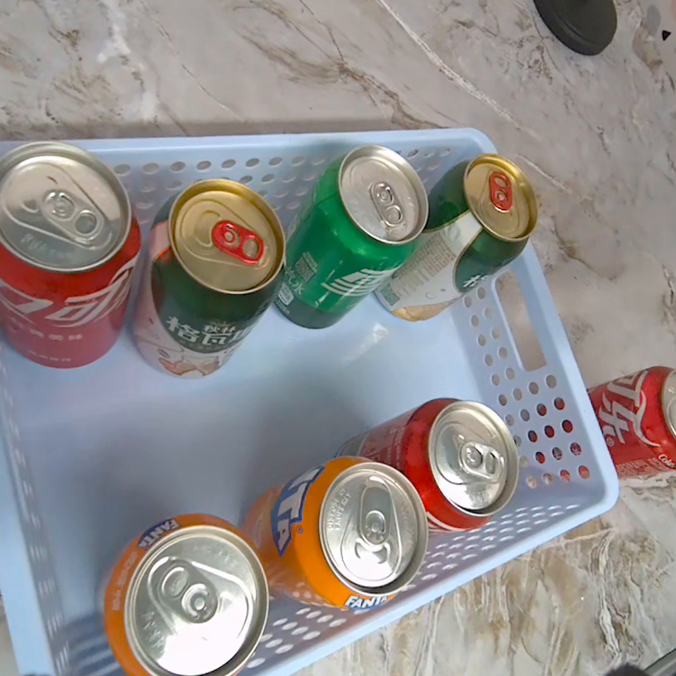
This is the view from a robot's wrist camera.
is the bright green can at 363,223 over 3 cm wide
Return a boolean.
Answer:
true
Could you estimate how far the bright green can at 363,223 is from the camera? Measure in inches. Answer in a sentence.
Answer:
The bright green can at 363,223 has a depth from the camera of 11.2 in.
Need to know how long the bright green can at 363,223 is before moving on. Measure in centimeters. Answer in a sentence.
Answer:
The estimated length of the bright green can at 363,223 is 11.5 cm.
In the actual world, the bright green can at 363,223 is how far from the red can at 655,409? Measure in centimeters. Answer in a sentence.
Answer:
As the crow flies, the bright green can at 363,223 to the red can at 655,409 is 21.8 cm.
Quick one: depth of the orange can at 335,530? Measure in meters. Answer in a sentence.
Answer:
The orange can at 335,530 lies at roughly 0.238 m from the camera.
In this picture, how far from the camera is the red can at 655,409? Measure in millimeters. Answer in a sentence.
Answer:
Along the camera's viewing axis, the red can at 655,409 is 349 mm out.
